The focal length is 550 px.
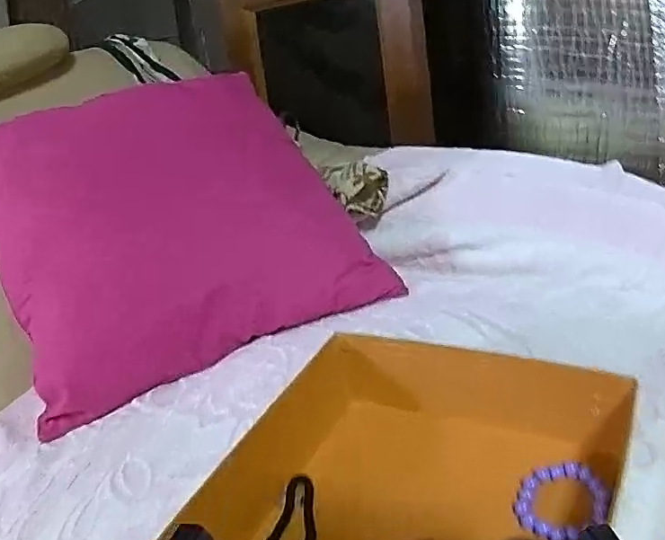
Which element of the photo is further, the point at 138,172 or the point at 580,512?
the point at 138,172

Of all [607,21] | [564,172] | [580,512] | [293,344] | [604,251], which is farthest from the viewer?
[607,21]

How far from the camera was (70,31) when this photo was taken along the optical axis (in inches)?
153.77

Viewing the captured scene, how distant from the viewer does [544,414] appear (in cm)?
31.0

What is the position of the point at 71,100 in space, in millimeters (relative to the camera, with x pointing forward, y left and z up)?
(769, 404, 281)

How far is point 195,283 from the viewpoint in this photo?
0.49 metres

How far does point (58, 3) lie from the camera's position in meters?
3.75

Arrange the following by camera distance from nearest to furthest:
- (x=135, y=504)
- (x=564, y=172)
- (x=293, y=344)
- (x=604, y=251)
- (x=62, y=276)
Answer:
(x=135, y=504)
(x=62, y=276)
(x=293, y=344)
(x=604, y=251)
(x=564, y=172)

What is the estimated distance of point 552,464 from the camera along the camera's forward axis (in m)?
0.30

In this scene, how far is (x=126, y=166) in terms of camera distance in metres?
0.52

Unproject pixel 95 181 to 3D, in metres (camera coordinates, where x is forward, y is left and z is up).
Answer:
(0.503, 0.230, 0.095)

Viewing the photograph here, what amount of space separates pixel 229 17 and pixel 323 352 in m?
0.94

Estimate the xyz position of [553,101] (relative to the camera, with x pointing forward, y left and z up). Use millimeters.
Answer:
(1011, -424, 353)

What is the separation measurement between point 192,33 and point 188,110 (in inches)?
172.02

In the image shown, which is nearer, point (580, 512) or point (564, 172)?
point (580, 512)

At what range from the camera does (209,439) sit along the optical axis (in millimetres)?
404

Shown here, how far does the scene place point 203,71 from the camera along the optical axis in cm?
102.3

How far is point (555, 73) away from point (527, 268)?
589mm

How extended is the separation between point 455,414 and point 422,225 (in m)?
0.36

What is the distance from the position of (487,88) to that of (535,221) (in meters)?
0.55

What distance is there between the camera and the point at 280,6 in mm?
998

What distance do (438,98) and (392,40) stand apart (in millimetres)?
147

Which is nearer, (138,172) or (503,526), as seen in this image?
(503,526)
